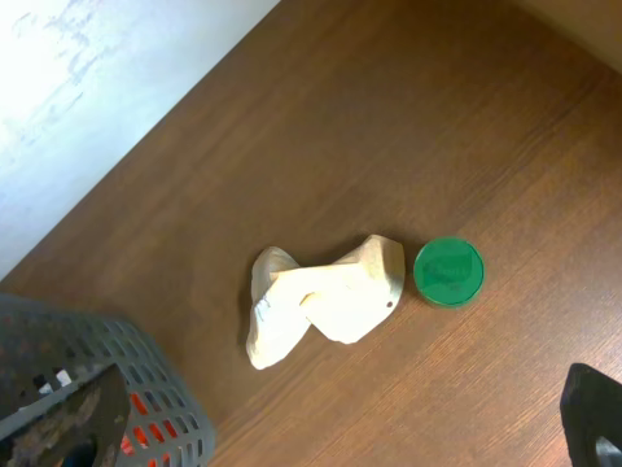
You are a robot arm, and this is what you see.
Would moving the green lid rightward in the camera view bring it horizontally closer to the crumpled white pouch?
no

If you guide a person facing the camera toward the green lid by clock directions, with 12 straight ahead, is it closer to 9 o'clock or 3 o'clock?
9 o'clock

